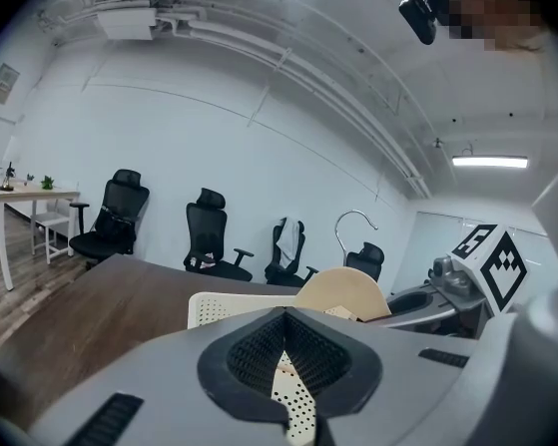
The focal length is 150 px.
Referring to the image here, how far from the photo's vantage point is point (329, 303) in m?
0.154

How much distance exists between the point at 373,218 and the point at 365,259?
1.677 metres

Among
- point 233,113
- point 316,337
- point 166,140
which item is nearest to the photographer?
point 316,337

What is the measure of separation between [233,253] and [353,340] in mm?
1826

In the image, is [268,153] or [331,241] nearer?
[268,153]

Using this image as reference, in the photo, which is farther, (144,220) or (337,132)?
(337,132)

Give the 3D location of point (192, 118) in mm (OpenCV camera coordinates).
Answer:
(-985, -1208, 1422)

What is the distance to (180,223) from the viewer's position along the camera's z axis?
5.012ft

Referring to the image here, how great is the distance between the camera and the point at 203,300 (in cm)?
23.2

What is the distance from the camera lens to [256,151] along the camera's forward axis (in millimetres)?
1722

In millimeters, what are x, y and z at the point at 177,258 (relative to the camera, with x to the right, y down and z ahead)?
(-1188, 403, 1546)

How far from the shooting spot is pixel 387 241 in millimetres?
2765

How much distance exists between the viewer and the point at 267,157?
177.5cm

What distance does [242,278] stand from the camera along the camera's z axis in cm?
132.3

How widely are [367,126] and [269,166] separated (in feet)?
4.875

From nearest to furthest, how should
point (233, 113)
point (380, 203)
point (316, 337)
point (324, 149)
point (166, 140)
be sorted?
point (316, 337) → point (166, 140) → point (233, 113) → point (324, 149) → point (380, 203)

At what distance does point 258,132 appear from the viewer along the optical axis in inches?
67.01

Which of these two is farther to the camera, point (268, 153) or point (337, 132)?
point (337, 132)

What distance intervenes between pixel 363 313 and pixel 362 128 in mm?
2453

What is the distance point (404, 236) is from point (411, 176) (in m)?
1.394

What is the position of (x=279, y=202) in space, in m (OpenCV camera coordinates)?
(-0.001, -0.264, 1.887)

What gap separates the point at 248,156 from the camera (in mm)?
1700

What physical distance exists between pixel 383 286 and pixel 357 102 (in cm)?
353.1
